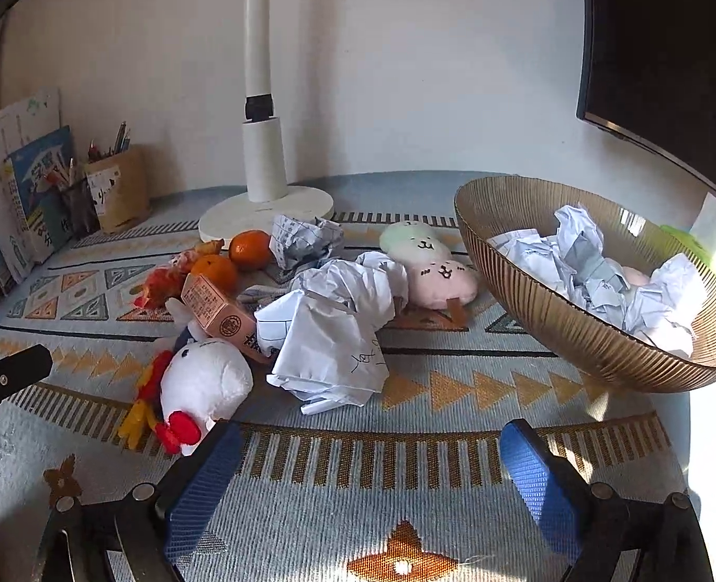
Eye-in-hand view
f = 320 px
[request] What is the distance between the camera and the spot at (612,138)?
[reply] Looks like 33 cm.
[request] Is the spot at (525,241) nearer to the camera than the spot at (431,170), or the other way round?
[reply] The spot at (525,241) is the nearer one.
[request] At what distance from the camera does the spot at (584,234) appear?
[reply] Roughly 23 cm from the viewpoint.
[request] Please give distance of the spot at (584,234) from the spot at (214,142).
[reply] About 47 cm apart.
